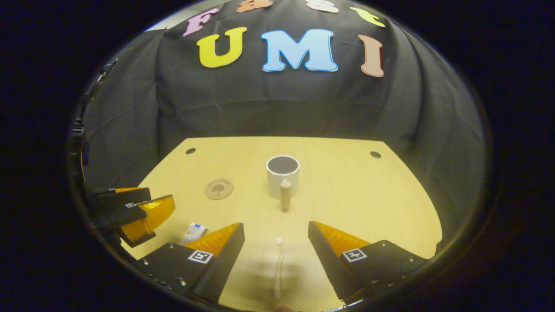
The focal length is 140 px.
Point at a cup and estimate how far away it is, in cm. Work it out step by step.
Location: (282, 165)
Endpoints: (268, 182), (298, 182)
Size in the image = 298 - 268 = 30 px
Actual size ≈ 7.1 cm
Depth = focal length · actual size / size in the image = 140 · 7.1 / 30 = 33.1 cm
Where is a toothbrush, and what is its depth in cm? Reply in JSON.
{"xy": [278, 238], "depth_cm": 25.1}
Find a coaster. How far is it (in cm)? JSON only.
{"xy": [218, 189], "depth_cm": 36.9}
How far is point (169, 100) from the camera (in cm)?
61.2
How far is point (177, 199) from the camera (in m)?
0.322
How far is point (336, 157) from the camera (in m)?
0.507
